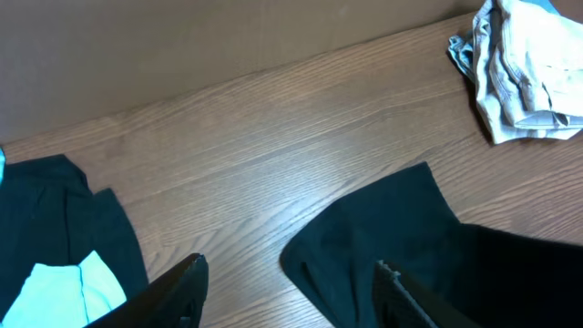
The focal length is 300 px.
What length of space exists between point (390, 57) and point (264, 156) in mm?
332

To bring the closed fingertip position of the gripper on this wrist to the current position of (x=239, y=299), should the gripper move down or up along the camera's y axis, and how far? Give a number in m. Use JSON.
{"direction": "down", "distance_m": 0.164}

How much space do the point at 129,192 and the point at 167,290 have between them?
46.3 centimetres

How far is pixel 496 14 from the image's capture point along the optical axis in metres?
0.53

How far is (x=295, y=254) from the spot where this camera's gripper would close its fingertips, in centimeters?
37.7

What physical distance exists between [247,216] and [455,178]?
1.217ft

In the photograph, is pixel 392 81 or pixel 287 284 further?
pixel 392 81

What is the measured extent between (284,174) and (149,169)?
8.74 inches

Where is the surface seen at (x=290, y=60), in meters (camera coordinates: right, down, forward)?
(-0.005, -0.199, 0.566)

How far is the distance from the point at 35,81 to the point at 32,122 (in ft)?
0.36

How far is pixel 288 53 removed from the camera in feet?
1.77

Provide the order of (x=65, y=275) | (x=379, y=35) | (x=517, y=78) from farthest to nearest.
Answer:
1. (x=379, y=35)
2. (x=517, y=78)
3. (x=65, y=275)

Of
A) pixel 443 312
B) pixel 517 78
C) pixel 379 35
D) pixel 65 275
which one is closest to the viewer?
pixel 443 312

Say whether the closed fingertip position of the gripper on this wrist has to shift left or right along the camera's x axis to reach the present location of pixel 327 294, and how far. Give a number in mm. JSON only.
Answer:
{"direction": "right", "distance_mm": 53}

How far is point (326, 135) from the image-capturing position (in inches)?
20.92

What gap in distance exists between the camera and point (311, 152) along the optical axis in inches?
20.40

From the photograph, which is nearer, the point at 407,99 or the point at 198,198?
the point at 198,198

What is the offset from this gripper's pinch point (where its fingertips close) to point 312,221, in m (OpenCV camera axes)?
(0.034, 0.058, 0.382)

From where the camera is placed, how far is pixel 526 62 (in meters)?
0.50

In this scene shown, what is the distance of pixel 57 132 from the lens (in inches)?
19.31

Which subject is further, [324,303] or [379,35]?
[379,35]

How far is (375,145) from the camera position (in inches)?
20.97

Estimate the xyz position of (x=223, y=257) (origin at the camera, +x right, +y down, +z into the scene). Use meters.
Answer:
(-0.105, 0.141, 0.450)

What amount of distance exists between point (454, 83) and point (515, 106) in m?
0.12

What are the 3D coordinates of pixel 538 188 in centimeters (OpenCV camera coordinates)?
(44.6, 4.3, 53.0)

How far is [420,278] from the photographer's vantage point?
1.517 feet

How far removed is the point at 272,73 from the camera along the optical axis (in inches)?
22.25
